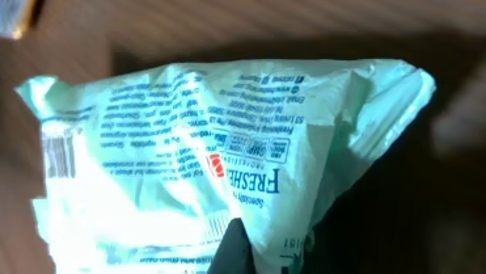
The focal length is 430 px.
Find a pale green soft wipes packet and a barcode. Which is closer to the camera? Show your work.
Pale green soft wipes packet: pixel (190, 146), depth ≈ 10.0 cm
Barcode: pixel (59, 159), depth ≈ 12.5 cm
Depths: 10.0 < 12.5
Closer: pale green soft wipes packet
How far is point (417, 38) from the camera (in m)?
0.09
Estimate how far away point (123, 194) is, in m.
0.11
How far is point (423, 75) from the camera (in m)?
0.08
